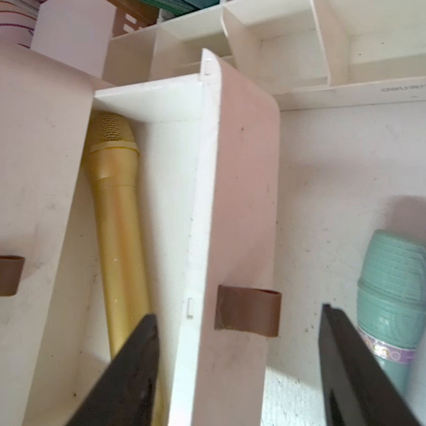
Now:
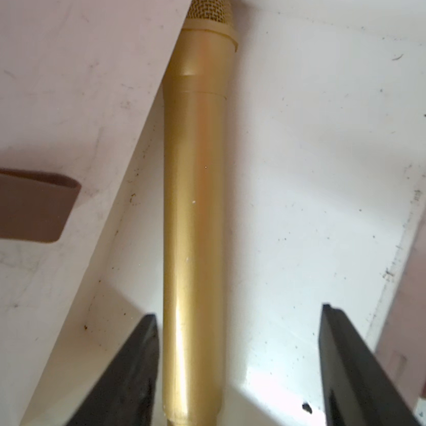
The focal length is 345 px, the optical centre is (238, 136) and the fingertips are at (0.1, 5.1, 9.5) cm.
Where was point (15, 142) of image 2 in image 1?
out of view
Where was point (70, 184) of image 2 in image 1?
[17, 258]
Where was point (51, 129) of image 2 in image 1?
[3, 228]
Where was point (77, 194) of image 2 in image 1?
[23, 264]
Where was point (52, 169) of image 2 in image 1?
[7, 253]
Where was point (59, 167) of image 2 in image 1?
[12, 251]
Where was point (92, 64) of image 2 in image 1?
[23, 188]
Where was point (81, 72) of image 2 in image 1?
[17, 193]
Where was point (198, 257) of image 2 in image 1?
[126, 298]
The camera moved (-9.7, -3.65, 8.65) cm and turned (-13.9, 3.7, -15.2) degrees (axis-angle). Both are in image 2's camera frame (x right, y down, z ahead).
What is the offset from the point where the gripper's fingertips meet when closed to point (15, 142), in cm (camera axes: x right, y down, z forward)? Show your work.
Same point in image 1: out of view, so can't triangulate
Depth: about 11.0 cm
Right of the camera = (x - centre x) * depth / focal length = (15 - 238) * 11.0 / 345 = -7.1 cm
Down from the camera = (y - centre y) * depth / focal length = (142 - 136) * 11.0 / 345 = 0.2 cm
From the fingertips = (right, down, depth) - fingertips = (-7.1, 0.2, 11.0) - (0.1, 5.1, 9.5) = (-7.2, -4.9, 1.5) cm
Between the fingers? no
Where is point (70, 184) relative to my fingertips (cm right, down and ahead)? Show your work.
Same point in image 1: (17, 258)
Lens distortion: small
With the camera's turn undone = (17, 258) rotated by (13.9, -3.7, 15.2) degrees = (-21, 110)
Parallax in x = -21 - 70 = -91 px
Pixels from centre = -21 - 238 = -259 px
Depth = (focal length * move right - pixels from centre * move ahead) / parallax = (345 * (-9.7) - (-259) * 8.65) / (-91) = (-3346.5 - (-2240.35)) / (-91) = -1106.15 / (-91) = 12.2 cm
Right of the camera = (x - centre x) * depth / focal length = (70 - 238) * 12.2 / 345 = -5.9 cm
Down from the camera = (y - centre y) * depth / focal length = (184 - 136) * 12.2 / 345 = 1.7 cm
From the fingertips = (right, down, depth) - fingertips = (-5.9, 1.7, 12.2) - (0.1, 5.1, 9.5) = (-6.0, -3.4, 2.7) cm
Between the fingers? no
